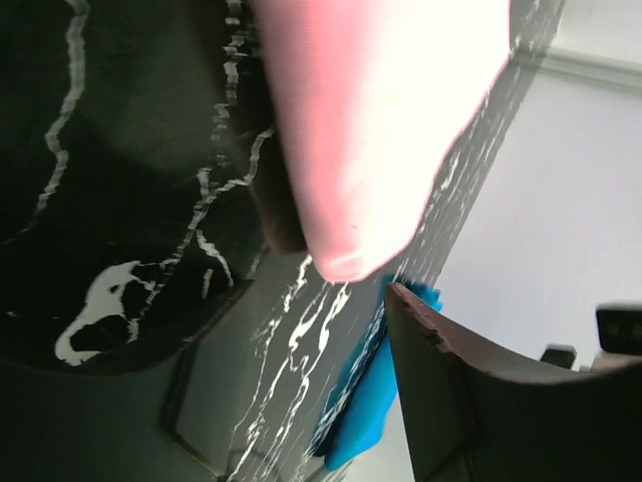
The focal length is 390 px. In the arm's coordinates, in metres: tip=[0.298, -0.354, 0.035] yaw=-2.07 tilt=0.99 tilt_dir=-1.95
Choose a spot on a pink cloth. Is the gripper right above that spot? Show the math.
Pink cloth: at (379, 80)
Spot straight below the gripper: (265, 267)
Error right in the picture ≈ 0.026 m
Error up in the picture ≈ 0.073 m
Picture right, in the arm's axes = (cos(yaw), sin(yaw)) = (cos(-2.07), sin(-2.07)) = (-0.479, -0.878)
Picture up, in the arm's axes = (-sin(yaw), cos(yaw)) = (0.878, -0.479)
Move = error right × picture right + error up × picture up = 0.026 × (-0.479, -0.878) + 0.073 × (0.878, -0.479) = (0.052, -0.058) m
Goal = tip + move = (0.298, -0.354) + (0.052, -0.058) = (0.350, -0.412) m
Length of the move = √(0.052² + (-0.058)²) = 0.078 m
Lined up (within 0.02 m)? 0.078 ≥ 0.02, so no
